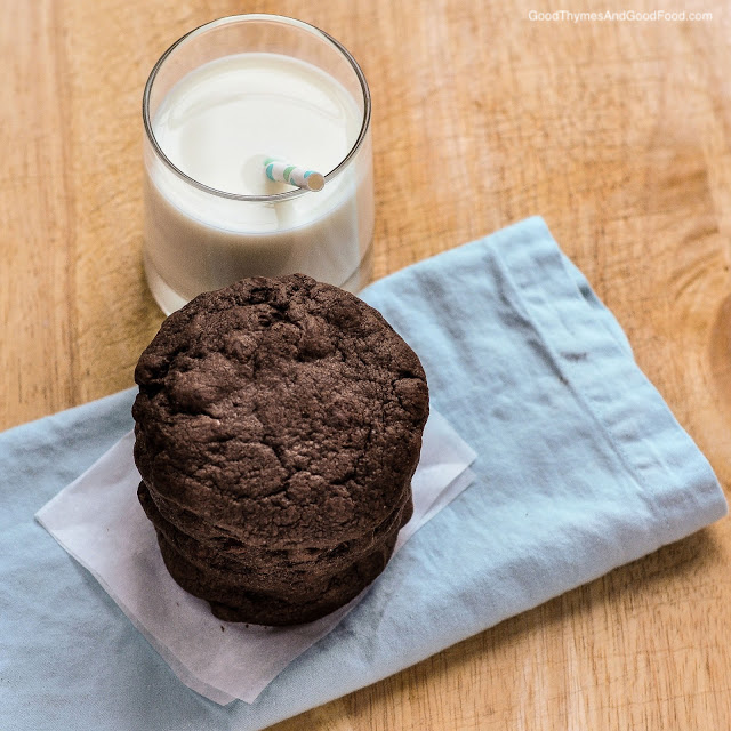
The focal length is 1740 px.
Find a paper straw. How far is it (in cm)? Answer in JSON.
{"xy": [292, 175], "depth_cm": 58.8}
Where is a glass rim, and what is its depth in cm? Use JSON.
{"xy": [251, 19], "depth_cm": 61.8}
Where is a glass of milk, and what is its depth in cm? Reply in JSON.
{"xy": [230, 150], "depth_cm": 60.6}
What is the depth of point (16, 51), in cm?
68.7
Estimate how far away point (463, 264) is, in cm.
65.3
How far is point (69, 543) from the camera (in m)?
0.61
